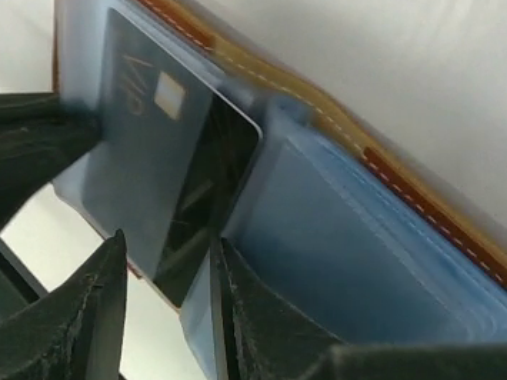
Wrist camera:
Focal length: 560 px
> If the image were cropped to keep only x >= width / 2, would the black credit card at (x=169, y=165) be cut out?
yes
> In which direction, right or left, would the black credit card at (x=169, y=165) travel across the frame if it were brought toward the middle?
right
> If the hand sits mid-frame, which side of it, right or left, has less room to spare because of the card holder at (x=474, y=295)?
right
